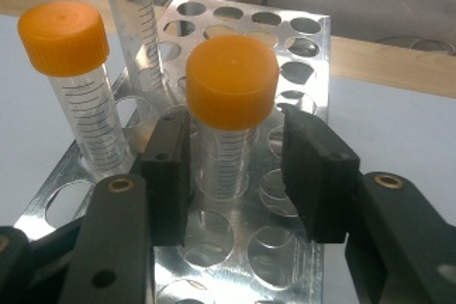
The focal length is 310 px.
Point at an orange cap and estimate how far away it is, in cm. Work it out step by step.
Position in the image: (232, 69)
Endpoints: (186, 83), (276, 83)
Span in pixels = 276 - 186 = 90 px
Actual span ~ 2.0 cm
Distance from the camera = focal length * actual span / span in pixels = 310 * 2.0 / 90 = 6.9 cm
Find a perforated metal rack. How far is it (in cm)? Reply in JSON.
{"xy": [247, 263], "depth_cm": 9.4}
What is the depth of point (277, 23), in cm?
18.4
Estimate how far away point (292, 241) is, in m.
0.099
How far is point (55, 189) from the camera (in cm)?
11.0
